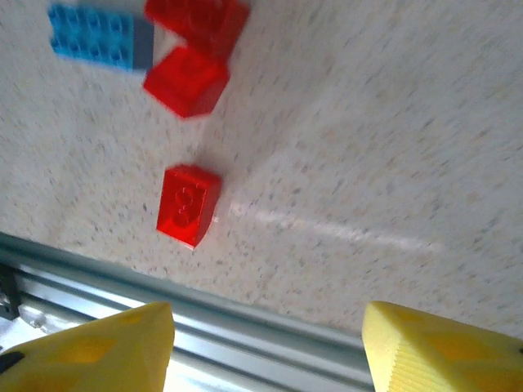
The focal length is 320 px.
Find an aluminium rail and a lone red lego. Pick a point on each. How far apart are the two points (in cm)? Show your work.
Aluminium rail: pixel (245, 336), depth ≈ 25.9 cm
Lone red lego: pixel (189, 204), depth ≈ 20.7 cm
Offset across the image ≈ 11.3 cm
Depth offset = 25.9 − 20.7 = 5.2 cm
Total distance = √(offset across the image² + depth offset²) = √(11.3² + 5.2²) = 12.4 cm
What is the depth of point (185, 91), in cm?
17.5
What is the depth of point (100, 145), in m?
0.246
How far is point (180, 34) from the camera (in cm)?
17.1
